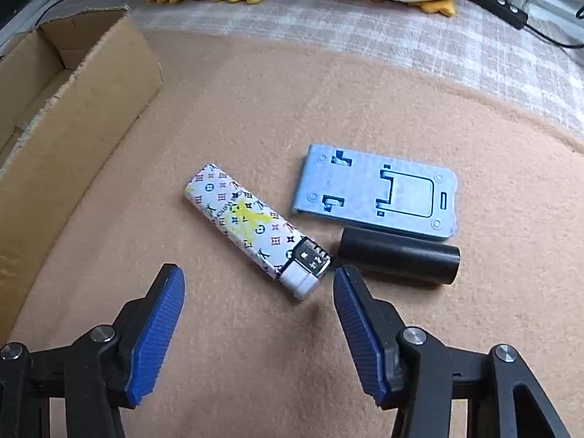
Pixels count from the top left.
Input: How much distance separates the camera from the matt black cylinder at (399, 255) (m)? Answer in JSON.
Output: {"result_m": 0.121}
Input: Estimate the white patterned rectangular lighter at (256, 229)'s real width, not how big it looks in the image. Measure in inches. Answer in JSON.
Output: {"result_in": 0.9}
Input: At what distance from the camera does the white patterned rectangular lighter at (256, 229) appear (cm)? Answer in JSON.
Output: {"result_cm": 14.4}
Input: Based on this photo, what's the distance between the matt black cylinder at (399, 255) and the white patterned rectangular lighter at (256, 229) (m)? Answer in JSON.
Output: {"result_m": 0.063}
